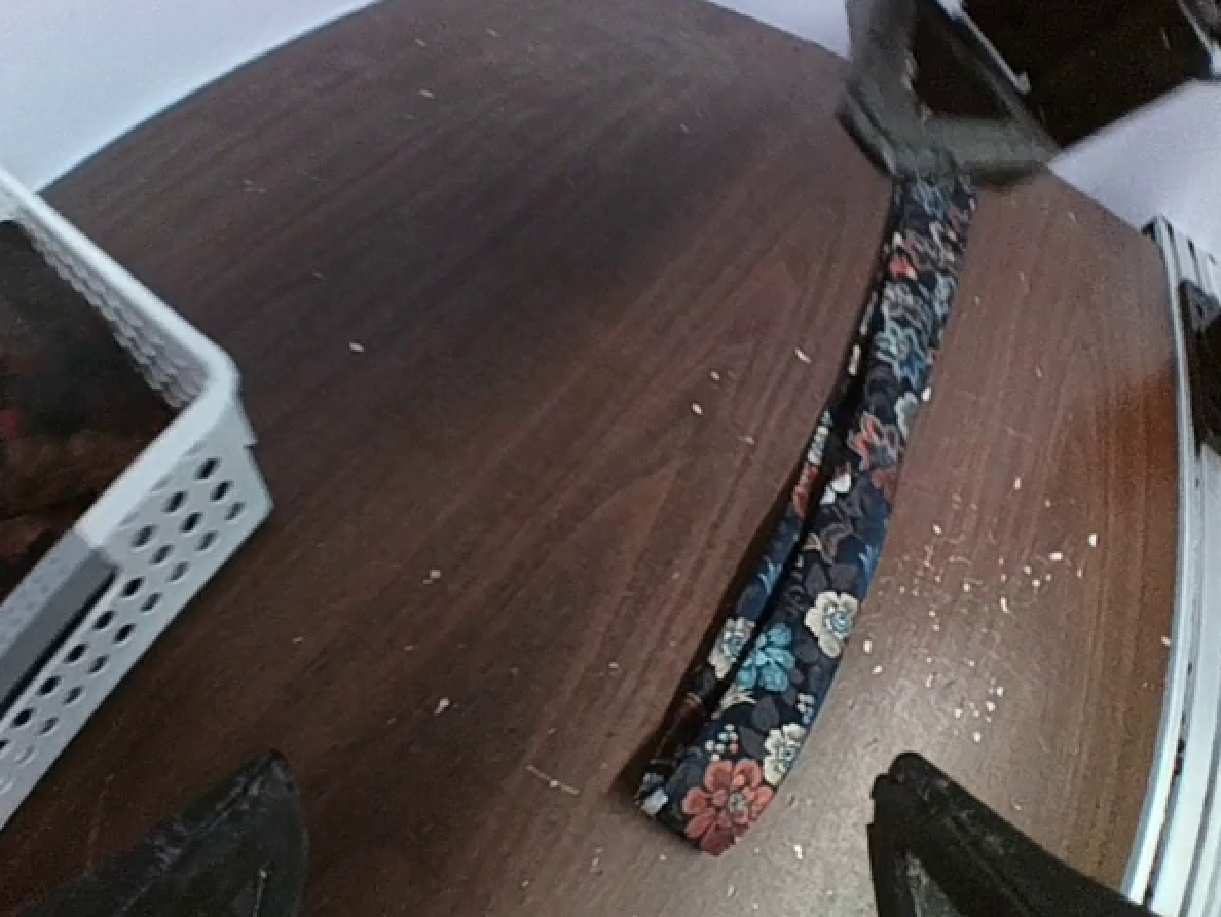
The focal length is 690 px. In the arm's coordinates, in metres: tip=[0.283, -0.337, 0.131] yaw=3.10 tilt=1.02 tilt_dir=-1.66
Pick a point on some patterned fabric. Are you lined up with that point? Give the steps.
Patterned fabric: at (743, 720)
Going straight down, the gripper lands at: (555, 830)
Gap right in the picture ≈ 0.059 m
Gap up in the picture ≈ 0.033 m
Picture right, in the arm's axes = (cos(yaw), sin(yaw)) = (cos(3.10), sin(3.10)) = (-0.999, 0.042)
Picture up, in the arm's axes = (-sin(yaw), cos(yaw)) = (-0.042, -0.999)
Move = gap right × picture right + gap up × picture up = 0.059 × (-0.999, 0.042) + 0.033 × (-0.042, -0.999) = (-0.060, -0.030) m
Goal = tip + move = (0.283, -0.337) + (-0.060, -0.030) = (0.223, -0.367) m
Length of the move = √((-0.060)² + (-0.030)²) = 0.067 m
Lined up (within 0.02 m)? 0.067 ≥ 0.02, so no
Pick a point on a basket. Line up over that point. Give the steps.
Basket: at (126, 589)
Going straight down, the gripper lands at: (555, 830)
Gap right in the picture ≈ -0.141 m
Gap up in the picture ≈ 0.056 m
Picture right, in the arm's axes = (cos(yaw), sin(yaw)) = (cos(3.10), sin(3.10)) = (-0.999, 0.042)
Picture up, in the arm's axes = (-sin(yaw), cos(yaw)) = (-0.042, -0.999)
Move = gap right × picture right + gap up × picture up = -0.141 × (-0.999, 0.042) + 0.056 × (-0.042, -0.999) = (0.139, -0.062) m
Goal = tip + move = (0.283, -0.337) + (0.139, -0.062) = (0.422, -0.399) m
Length of the move = √(0.139² + (-0.062)²) = 0.152 m
Lined up before the move (within 0.02 m)? 0.152 ≥ 0.02, so no
